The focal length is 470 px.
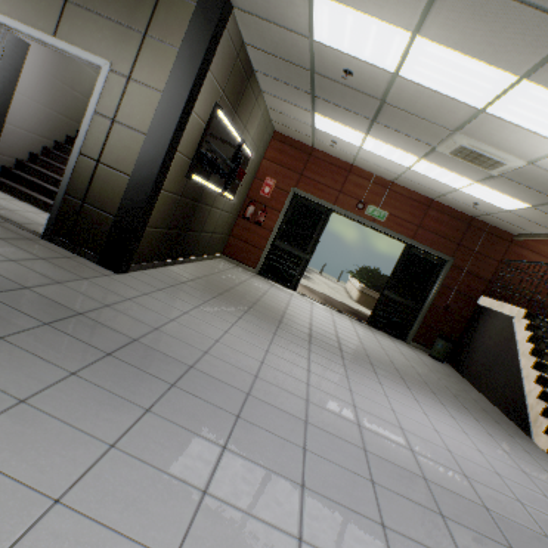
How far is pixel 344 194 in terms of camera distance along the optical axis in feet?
37.4

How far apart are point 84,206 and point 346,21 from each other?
11.3 feet

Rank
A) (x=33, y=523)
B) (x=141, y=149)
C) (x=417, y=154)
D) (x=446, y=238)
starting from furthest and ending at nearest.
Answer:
1. (x=446, y=238)
2. (x=417, y=154)
3. (x=141, y=149)
4. (x=33, y=523)

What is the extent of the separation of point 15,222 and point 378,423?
489cm

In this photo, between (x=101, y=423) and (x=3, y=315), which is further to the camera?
(x=3, y=315)

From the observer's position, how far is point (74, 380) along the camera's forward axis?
8.74 feet

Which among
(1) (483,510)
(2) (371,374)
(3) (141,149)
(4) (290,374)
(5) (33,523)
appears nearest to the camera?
(5) (33,523)

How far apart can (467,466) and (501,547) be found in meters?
1.37

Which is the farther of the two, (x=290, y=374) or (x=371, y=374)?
(x=371, y=374)

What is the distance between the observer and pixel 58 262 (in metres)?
4.93

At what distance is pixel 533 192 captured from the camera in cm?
738

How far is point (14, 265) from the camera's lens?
4188 mm

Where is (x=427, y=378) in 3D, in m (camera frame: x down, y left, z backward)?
(1.79, -2.56, -7.99)

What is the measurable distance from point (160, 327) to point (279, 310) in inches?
154

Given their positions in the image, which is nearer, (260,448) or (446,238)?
(260,448)

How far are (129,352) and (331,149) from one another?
8362 millimetres

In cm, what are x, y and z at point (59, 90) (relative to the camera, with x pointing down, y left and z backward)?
(-319, 379, -835)

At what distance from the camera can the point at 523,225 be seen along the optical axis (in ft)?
32.1

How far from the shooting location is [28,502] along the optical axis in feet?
5.40

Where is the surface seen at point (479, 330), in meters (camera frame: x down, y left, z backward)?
(1.29, -4.54, -10.71)

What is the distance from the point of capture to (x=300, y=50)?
588cm

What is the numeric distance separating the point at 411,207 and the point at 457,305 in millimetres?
2536

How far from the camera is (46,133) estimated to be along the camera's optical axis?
27.8ft
